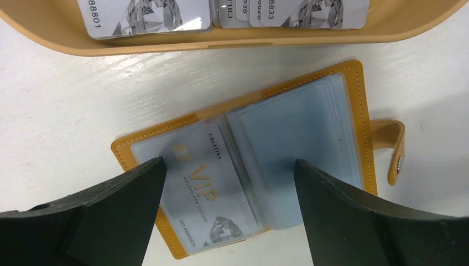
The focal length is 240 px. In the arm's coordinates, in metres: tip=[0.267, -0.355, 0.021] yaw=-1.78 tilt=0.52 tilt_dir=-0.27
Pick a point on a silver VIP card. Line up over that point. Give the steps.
Silver VIP card: at (116, 19)
Going straight down, the gripper lands at: (230, 161)
Offset right in the image: about -0.048 m
Offset up in the image: about 0.080 m
Image right, in the arm's axes = (cos(yaw), sin(yaw)) = (cos(-1.78), sin(-1.78)) = (-0.208, -0.978)
Image up, in the arm's axes = (-sin(yaw), cos(yaw)) = (0.978, -0.208)
Move = offset right * image right + offset up * image up = -0.048 * (-0.208, -0.978) + 0.080 * (0.978, -0.208) = (0.088, 0.030) m
Target = tip + move = (0.267, -0.355) + (0.088, 0.030) = (0.355, -0.325) m
Length of the move = sqrt(0.088^2 + 0.030^2) = 0.093 m
Lined up before the move (within 0.02 m)? 0.093 >= 0.02, so no
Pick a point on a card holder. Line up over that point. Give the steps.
Card holder: at (243, 120)
Going straight down, the gripper lands at: (230, 161)
Offset right in the image: about 0.008 m
Offset up in the image: about 0.026 m
Image right, in the arm's axes = (cos(yaw), sin(yaw)) = (cos(-1.78), sin(-1.78)) = (-0.208, -0.978)
Image up, in the arm's axes = (-sin(yaw), cos(yaw)) = (0.978, -0.208)
Move = offset right * image right + offset up * image up = 0.008 * (-0.208, -0.978) + 0.026 * (0.978, -0.208) = (0.024, -0.013) m
Target = tip + move = (0.267, -0.355) + (0.024, -0.013) = (0.291, -0.368) m
Length of the move = sqrt(0.024^2 + (-0.013)^2) = 0.027 m
Lined up before the move (within 0.02 m)? 0.027 >= 0.02, so no
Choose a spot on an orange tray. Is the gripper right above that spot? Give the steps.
Orange tray: at (47, 19)
Going straight down, the gripper lands at: (230, 161)
Offset right in the image: about -0.077 m
Offset up in the image: about 0.080 m
Image right, in the arm's axes = (cos(yaw), sin(yaw)) = (cos(-1.78), sin(-1.78)) = (-0.208, -0.978)
Image up, in the arm's axes = (-sin(yaw), cos(yaw)) = (0.978, -0.208)
Move = offset right * image right + offset up * image up = -0.077 * (-0.208, -0.978) + 0.080 * (0.978, -0.208) = (0.094, 0.059) m
Target = tip + move = (0.267, -0.355) + (0.094, 0.059) = (0.361, -0.296) m
Length of the move = sqrt(0.094^2 + 0.059^2) = 0.111 m
Lined up (within 0.02 m)? 0.111 >= 0.02, so no
